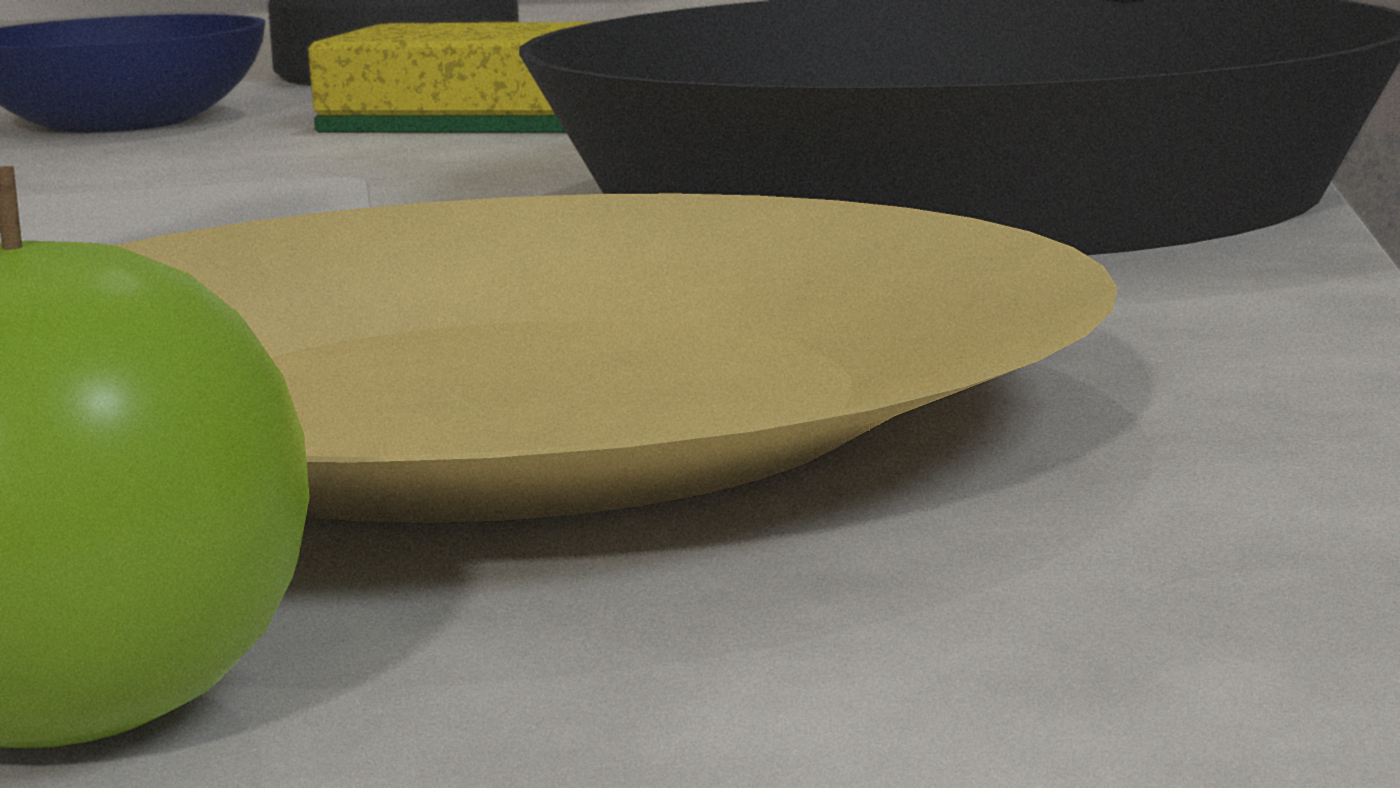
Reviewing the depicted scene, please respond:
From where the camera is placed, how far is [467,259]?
0.557m

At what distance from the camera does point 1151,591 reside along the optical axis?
0.367 meters

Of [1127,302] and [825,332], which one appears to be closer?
[825,332]

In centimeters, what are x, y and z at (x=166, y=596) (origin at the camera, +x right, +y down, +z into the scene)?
(-6.3, 2.4, 30.3)

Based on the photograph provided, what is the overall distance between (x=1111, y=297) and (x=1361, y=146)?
15.054 feet

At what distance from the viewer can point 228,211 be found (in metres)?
0.714

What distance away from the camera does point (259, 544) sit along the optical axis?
0.313 metres

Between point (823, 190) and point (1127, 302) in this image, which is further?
point (823, 190)

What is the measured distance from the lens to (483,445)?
0.440m

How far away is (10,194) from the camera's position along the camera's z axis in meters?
0.316

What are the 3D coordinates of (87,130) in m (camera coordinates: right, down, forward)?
(-0.215, -0.092, 0.894)

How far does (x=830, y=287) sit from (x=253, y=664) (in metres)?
0.203

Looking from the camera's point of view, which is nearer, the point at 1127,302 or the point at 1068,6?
the point at 1127,302

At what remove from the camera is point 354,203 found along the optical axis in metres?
0.718

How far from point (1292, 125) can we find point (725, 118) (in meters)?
0.136

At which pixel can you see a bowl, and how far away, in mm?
(124,70), 865 mm

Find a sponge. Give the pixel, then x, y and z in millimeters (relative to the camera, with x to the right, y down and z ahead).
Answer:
(430, 80), at (-90, -105, 855)

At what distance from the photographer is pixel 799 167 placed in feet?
1.971

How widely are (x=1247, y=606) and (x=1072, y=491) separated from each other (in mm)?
62
